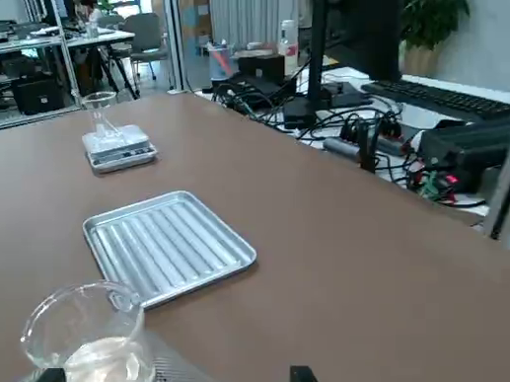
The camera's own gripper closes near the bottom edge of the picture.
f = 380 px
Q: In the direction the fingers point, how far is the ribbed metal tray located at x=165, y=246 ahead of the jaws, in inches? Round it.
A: 17 inches
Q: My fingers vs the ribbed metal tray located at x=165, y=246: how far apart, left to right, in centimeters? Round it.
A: 5 centimeters left
